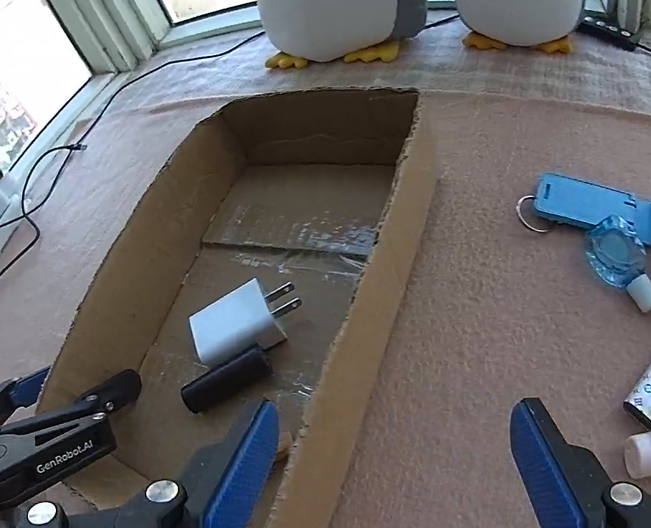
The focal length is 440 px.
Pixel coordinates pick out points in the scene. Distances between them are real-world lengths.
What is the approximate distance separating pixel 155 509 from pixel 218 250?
0.798ft

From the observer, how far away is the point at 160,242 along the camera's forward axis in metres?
0.282

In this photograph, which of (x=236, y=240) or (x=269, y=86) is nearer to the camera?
(x=236, y=240)

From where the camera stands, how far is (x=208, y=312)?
242mm

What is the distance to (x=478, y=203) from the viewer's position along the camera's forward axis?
258mm

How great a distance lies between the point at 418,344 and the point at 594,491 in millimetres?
154

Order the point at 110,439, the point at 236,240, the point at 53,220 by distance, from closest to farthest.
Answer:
the point at 110,439 → the point at 236,240 → the point at 53,220

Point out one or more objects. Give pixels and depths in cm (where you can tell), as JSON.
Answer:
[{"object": "black cylinder", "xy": [226, 380], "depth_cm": 22.1}, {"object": "blue tag", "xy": [585, 205], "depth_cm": 22.3}, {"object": "cardboard box", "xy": [391, 294], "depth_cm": 21.1}, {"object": "white charger", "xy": [234, 323], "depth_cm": 23.1}, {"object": "clear blue bottle", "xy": [614, 251]}]

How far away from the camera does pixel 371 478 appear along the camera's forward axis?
7.40 inches

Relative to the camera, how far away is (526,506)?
0.156 m

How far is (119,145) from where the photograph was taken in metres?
0.480

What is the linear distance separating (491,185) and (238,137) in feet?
0.624

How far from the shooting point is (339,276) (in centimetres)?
25.1

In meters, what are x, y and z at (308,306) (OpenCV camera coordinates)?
(-0.010, 0.024, 0.248)

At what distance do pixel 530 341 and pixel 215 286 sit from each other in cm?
19.5

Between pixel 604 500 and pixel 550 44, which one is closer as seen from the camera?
pixel 604 500

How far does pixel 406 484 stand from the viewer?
0.181 meters

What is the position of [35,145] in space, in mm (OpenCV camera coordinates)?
(-457, -186, 562)
